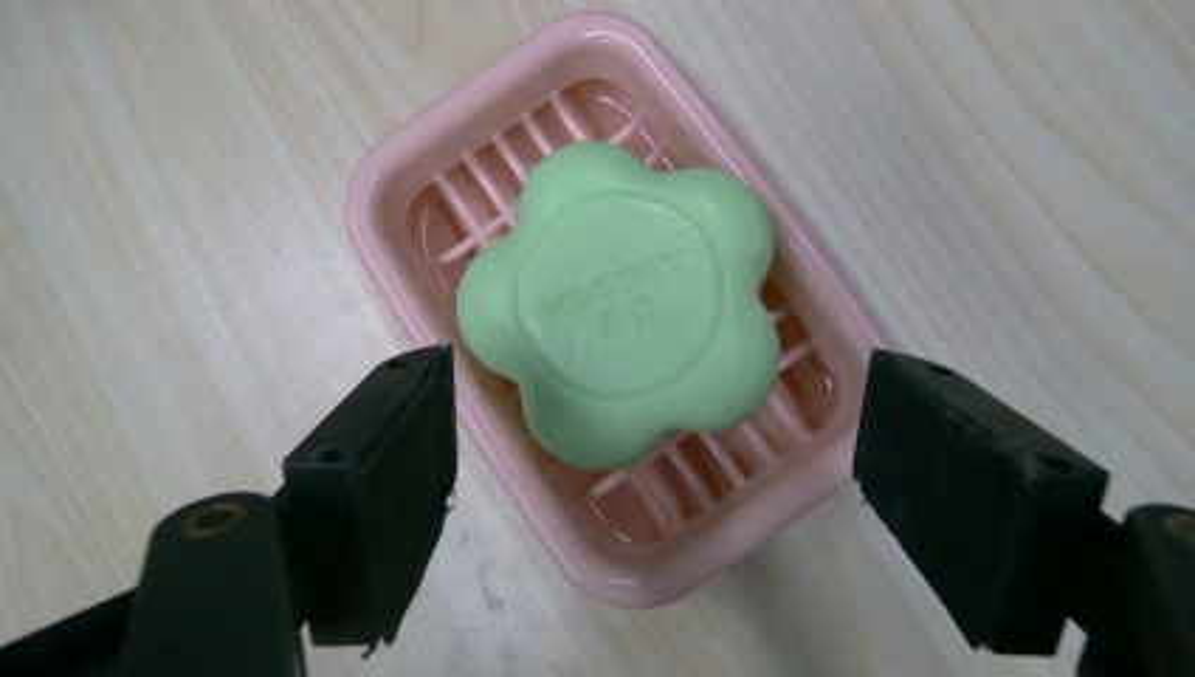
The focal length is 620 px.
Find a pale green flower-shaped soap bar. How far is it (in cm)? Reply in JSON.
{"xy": [613, 314], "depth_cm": 11.4}
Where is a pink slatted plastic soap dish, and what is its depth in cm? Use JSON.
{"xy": [649, 526], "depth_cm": 14.3}
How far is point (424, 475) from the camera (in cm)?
8.2
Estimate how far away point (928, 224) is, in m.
0.16
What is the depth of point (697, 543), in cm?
12.9
